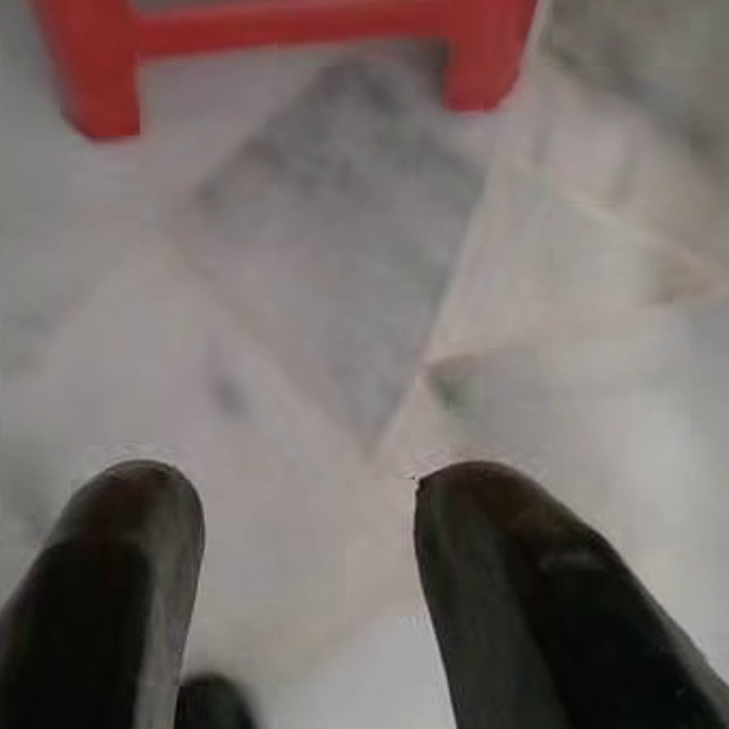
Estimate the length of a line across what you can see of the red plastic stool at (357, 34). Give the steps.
True size ~ 31.6 cm
Edges: (46, 34), (527, 34)
Size in pixels = 527 - 46 = 481 px
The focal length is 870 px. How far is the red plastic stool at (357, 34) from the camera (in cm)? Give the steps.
Depth = focal length * true size / size in pixels = 870 * 31.6 / 481 = 57.2 cm
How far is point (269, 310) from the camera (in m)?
0.653
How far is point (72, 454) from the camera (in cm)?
64.9
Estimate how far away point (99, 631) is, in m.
0.066
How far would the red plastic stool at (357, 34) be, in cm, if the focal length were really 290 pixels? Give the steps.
Depth = focal length * true size / size in pixels = 290 * 31.6 / 481 = 19.1 cm
